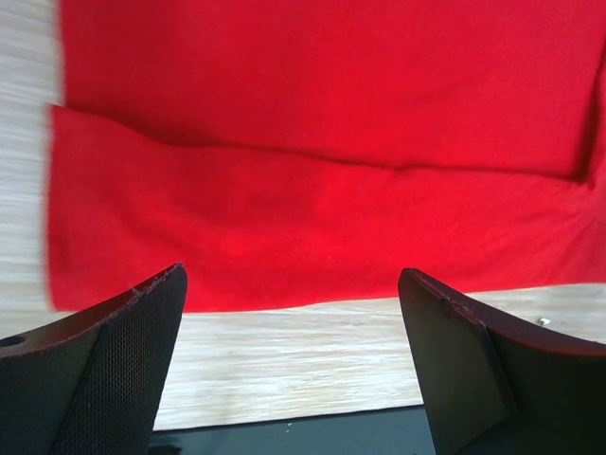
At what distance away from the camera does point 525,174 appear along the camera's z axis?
28.5cm

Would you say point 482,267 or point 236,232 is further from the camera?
point 482,267

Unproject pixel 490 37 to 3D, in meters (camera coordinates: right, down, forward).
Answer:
(0.119, -0.122, 0.234)

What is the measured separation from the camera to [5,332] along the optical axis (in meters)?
0.205

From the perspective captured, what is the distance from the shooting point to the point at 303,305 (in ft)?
0.873

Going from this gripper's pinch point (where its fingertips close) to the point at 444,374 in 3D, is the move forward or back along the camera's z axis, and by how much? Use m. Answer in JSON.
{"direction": "back", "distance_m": 0.045}

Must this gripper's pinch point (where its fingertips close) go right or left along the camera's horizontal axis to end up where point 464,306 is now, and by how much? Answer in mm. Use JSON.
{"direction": "right", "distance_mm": 47}

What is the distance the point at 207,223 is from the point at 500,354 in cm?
17.5

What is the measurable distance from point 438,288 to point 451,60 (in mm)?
177

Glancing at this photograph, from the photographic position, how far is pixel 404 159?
0.812 ft

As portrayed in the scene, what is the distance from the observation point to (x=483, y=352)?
0.273 ft

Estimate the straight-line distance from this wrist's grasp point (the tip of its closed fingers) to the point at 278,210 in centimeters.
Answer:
8.8

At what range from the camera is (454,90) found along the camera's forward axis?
240 mm

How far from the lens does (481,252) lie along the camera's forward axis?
302mm

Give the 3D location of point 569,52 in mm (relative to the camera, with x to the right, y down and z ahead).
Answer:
(186, -124, 258)

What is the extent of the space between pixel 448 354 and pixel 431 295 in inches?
0.73

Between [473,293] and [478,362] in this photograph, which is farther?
[473,293]

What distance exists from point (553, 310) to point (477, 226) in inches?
6.40

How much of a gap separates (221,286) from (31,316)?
10.6 centimetres

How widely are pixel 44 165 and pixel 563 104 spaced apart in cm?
34.1

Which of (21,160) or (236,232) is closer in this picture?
(21,160)

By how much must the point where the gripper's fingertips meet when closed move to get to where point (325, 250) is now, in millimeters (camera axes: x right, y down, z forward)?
(18, -4, 103)

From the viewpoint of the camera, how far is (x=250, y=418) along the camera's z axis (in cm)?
29.0

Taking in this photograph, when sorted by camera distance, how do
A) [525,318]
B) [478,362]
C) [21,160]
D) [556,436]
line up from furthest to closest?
1. [525,318]
2. [21,160]
3. [478,362]
4. [556,436]

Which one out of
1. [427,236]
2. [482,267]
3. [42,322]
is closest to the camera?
[42,322]

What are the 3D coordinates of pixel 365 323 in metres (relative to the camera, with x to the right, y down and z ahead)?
(0.048, 0.074, 0.292)

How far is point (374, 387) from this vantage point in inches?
12.75
